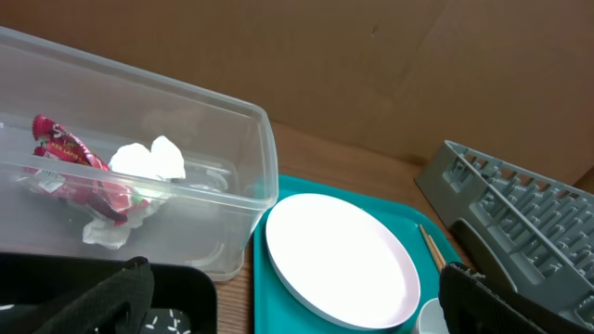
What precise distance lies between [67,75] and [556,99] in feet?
2.952

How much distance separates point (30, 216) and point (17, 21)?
457 mm

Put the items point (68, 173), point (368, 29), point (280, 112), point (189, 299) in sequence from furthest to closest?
point (280, 112)
point (368, 29)
point (189, 299)
point (68, 173)

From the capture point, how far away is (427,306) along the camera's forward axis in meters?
0.277

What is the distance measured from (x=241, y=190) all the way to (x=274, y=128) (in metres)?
0.264

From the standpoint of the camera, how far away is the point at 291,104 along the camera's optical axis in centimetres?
59.9

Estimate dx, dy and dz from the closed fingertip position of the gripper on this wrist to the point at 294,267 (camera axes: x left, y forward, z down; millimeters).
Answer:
(2, 213, 68)

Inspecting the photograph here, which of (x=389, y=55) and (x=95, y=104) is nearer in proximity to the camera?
(x=95, y=104)

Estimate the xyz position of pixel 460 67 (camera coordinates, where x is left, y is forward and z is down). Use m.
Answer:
(-0.327, 0.600, -0.202)

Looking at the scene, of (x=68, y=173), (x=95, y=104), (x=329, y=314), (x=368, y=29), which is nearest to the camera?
(x=68, y=173)

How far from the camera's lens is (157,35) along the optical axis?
0.501m

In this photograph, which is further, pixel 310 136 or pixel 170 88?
pixel 310 136

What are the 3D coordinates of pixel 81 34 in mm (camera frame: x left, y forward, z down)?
(353, 487, -218)

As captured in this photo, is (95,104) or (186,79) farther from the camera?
(186,79)

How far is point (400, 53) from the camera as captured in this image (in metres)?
0.568

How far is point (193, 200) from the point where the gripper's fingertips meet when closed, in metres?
0.133

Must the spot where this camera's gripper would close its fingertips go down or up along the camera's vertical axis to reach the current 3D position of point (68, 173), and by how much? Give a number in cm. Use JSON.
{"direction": "up", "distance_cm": 3.1}

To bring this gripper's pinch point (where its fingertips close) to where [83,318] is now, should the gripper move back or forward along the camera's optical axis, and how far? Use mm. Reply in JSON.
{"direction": "back", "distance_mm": 30}

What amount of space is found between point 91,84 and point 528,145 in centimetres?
89.4

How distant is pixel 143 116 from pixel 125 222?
17.2cm

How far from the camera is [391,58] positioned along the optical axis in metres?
0.573

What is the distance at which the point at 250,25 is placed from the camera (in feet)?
1.669

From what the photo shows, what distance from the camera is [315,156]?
559mm

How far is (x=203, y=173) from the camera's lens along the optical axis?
1.248ft

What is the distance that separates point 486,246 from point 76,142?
52.5 centimetres

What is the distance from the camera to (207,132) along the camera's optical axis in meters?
0.369

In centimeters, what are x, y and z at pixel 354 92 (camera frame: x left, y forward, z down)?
(-11.2, 60.1, -15.1)
